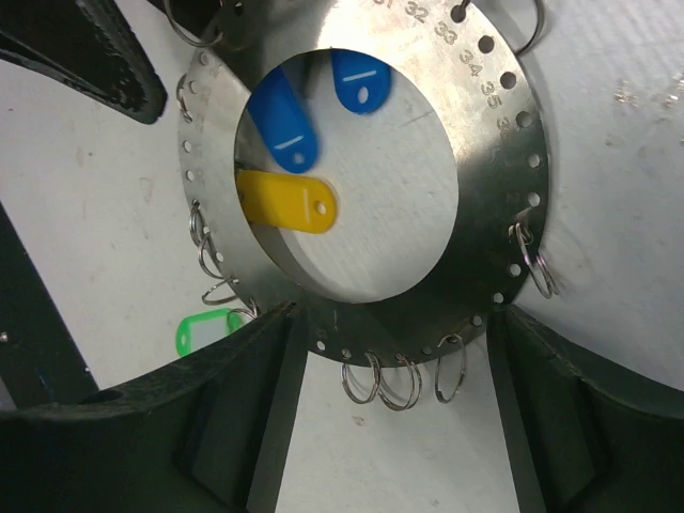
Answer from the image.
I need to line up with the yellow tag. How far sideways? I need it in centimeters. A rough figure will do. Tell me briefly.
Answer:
4 cm to the left, roughly.
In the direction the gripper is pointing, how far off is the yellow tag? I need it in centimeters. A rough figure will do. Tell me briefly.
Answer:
Around 5 cm forward.
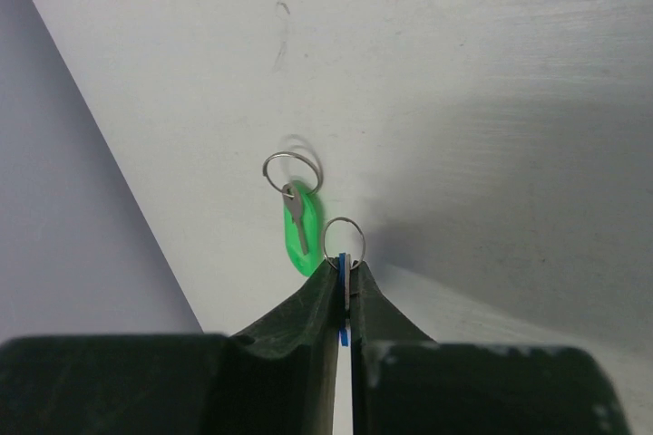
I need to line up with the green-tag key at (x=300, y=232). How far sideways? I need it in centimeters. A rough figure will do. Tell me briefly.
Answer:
2 cm to the left, roughly.
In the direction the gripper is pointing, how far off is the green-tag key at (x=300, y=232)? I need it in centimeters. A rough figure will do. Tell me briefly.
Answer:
Around 2 cm forward.
